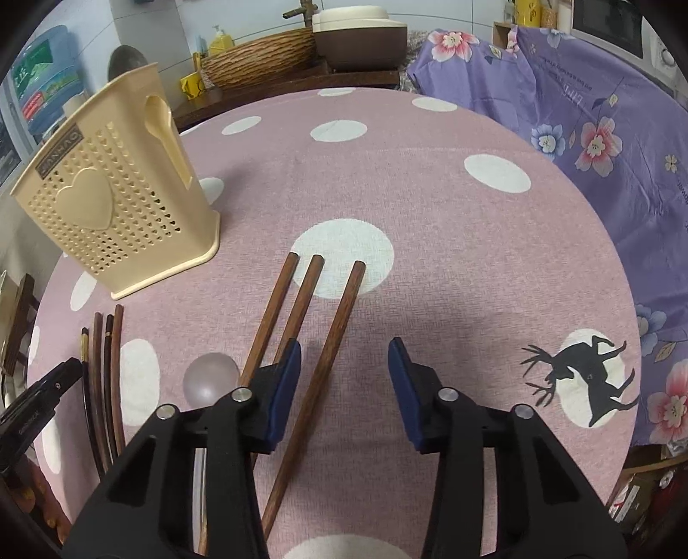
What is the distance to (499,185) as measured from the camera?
0.668 ft

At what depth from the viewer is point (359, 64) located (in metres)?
0.487

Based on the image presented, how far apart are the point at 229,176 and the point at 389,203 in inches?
7.28

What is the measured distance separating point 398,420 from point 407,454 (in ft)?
0.062

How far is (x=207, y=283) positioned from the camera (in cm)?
17.9

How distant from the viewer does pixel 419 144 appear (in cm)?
25.4

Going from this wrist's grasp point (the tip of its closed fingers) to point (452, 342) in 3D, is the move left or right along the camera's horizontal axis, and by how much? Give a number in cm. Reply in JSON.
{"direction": "right", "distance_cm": 5.8}

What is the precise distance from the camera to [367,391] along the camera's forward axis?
0.126 metres

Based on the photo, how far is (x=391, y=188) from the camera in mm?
213

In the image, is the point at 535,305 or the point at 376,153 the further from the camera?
the point at 376,153

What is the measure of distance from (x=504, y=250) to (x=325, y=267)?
12.7 cm

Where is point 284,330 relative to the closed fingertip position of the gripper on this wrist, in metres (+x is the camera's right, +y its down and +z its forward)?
(-0.035, -0.006, 0.018)

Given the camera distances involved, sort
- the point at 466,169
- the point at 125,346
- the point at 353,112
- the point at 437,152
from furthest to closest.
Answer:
1. the point at 353,112
2. the point at 437,152
3. the point at 466,169
4. the point at 125,346

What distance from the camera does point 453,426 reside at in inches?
2.38

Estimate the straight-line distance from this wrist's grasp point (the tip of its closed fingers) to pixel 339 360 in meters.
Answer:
0.012

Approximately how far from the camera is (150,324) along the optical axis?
0.538 feet

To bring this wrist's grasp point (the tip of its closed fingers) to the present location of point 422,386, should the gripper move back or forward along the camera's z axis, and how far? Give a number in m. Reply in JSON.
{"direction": "back", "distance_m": 0.048}

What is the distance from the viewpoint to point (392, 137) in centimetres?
26.7

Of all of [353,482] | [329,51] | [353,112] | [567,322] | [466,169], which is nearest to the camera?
[353,482]

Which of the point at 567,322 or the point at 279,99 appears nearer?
the point at 567,322

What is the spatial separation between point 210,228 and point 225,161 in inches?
5.91

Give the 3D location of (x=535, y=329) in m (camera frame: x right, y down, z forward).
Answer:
(0.117, 0.032, 0.128)

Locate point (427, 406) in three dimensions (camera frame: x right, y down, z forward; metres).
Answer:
(0.026, 0.040, 0.072)

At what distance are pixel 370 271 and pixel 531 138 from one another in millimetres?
749

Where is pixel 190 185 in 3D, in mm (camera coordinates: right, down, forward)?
(-117, -70, 168)

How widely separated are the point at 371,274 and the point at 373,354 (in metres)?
0.052

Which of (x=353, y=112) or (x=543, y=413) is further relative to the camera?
(x=353, y=112)
